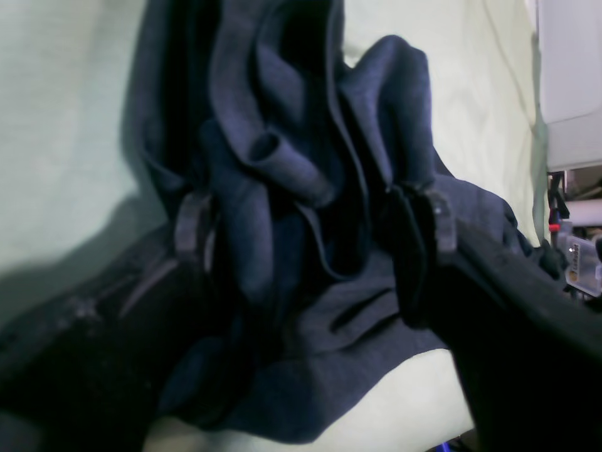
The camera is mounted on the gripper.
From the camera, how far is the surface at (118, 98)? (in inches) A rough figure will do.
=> 4
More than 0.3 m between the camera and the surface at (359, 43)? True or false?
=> false
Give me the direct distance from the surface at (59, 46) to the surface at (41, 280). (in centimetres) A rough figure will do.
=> 6
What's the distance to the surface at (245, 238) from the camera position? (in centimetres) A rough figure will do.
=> 10
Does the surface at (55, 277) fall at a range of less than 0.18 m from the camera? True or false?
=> true
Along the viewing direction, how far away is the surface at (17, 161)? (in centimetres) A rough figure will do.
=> 8
